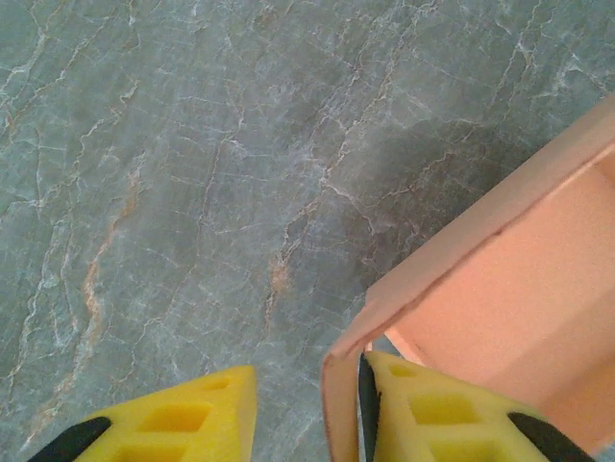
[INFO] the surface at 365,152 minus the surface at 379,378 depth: 5.8 inches
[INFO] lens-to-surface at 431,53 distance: 8.8 inches
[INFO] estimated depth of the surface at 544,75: 8.7 inches
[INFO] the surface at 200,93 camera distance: 8.8 inches
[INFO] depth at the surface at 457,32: 8.7 inches
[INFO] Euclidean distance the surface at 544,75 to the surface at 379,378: 9.0 inches
